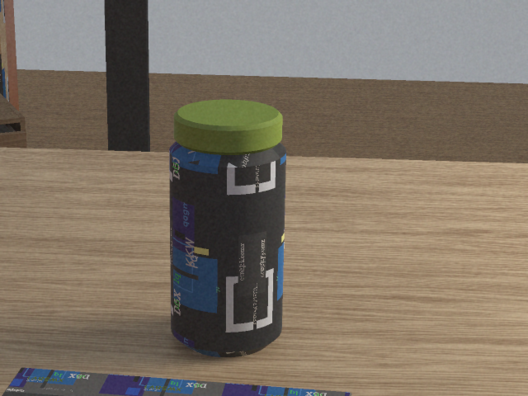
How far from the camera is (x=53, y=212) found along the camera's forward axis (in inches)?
32.80

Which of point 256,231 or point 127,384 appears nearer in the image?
point 127,384

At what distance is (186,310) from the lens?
2.037ft

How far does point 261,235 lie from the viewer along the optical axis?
605 millimetres

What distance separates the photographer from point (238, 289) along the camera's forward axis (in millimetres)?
609

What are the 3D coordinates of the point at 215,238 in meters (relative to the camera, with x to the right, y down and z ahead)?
(-0.024, 0.021, 0.600)

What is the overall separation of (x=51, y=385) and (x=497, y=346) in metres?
0.25

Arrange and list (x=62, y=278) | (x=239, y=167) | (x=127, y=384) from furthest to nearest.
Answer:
(x=62, y=278)
(x=239, y=167)
(x=127, y=384)

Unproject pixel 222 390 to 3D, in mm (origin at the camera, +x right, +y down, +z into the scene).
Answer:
(-18, 83, 516)

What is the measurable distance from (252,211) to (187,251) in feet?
0.13

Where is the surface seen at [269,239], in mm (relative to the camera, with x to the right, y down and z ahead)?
(3, 21, 610)

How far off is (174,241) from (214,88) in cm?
416.6

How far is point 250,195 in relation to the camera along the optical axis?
1.950 feet

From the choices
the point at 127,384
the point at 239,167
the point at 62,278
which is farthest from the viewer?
the point at 62,278

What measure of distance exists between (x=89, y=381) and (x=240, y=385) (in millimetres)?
66

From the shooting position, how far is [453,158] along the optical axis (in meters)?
3.92

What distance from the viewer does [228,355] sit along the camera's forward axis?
2.049 feet

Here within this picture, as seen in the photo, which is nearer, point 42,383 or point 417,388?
point 42,383

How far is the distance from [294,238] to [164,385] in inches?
11.31

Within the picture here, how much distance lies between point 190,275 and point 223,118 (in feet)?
0.27

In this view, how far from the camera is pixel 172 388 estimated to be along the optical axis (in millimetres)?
517

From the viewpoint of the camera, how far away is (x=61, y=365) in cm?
61.6
